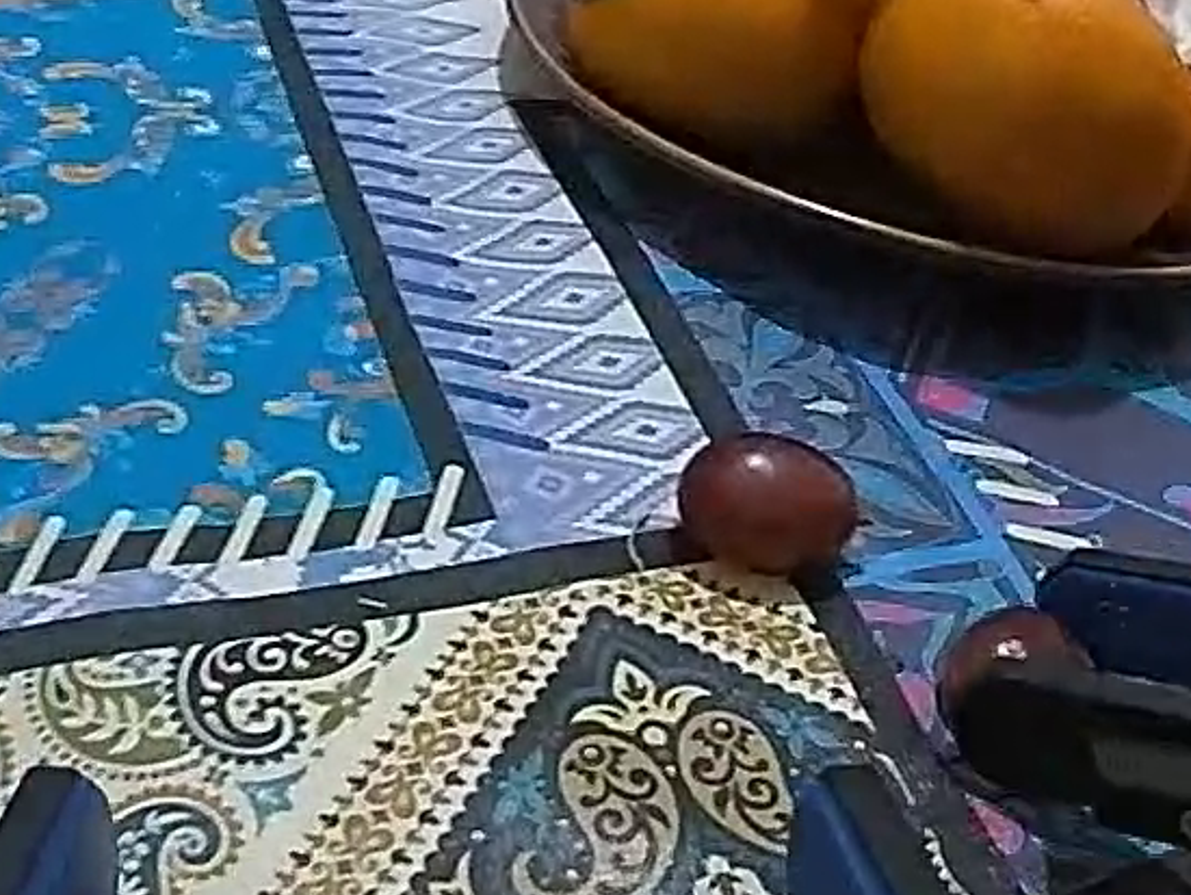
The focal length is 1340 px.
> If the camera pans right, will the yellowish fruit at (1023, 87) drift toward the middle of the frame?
yes
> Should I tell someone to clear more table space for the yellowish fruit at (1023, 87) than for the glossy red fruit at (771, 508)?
yes
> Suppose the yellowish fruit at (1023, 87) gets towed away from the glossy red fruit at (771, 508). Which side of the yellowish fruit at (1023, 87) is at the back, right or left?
left
